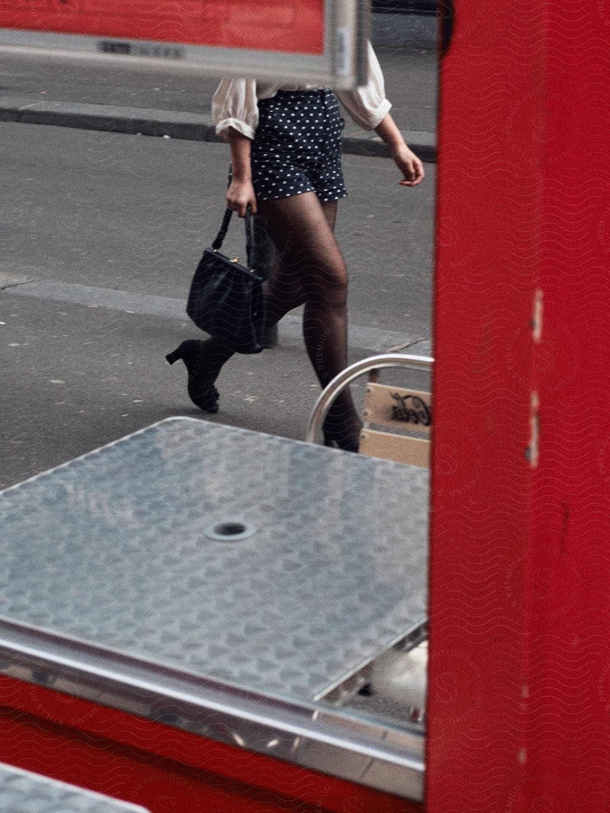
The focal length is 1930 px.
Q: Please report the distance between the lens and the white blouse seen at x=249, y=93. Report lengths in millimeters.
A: approximately 4978 millimeters
